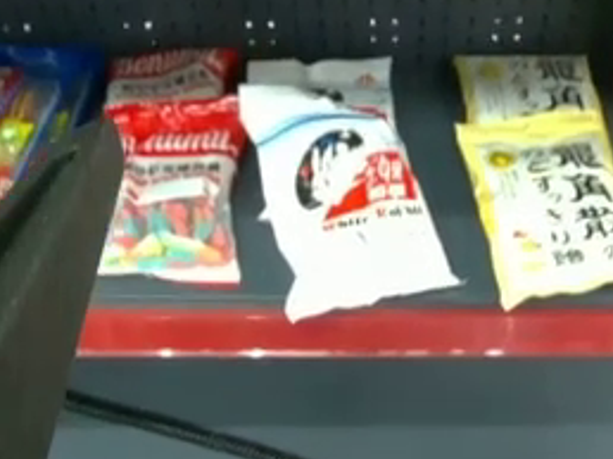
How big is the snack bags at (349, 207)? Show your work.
Actual size ≈ 17.0 cm
Edge pixels: (323, 97), (373, 303)
Apparent size = √((373 − 323)² + (303 − 97)²) = 212 px
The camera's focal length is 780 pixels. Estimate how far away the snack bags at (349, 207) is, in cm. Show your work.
Depth = focal length × actual size / apparent size = 780 × 17.0 / 212 = 62.5 cm
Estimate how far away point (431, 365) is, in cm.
96.4
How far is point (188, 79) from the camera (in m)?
0.707
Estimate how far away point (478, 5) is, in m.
0.715
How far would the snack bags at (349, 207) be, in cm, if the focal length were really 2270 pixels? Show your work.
Depth = focal length × actual size / apparent size = 2270 × 17.0 / 212 = 182.0 cm
